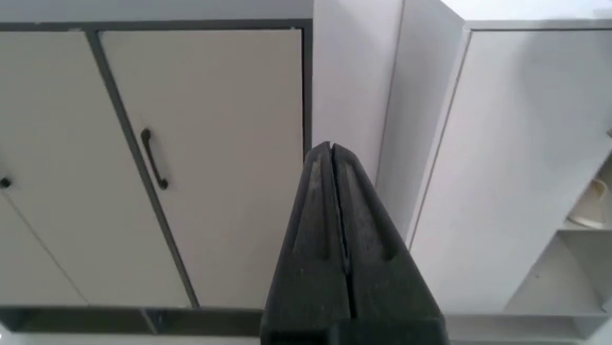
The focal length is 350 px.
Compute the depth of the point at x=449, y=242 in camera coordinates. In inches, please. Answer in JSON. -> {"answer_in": 18.0}
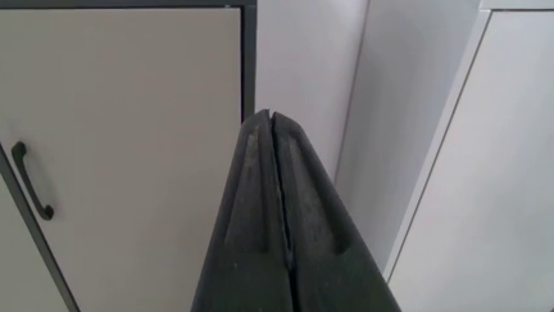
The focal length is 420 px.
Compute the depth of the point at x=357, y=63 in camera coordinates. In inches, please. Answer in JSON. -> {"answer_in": 18.9}
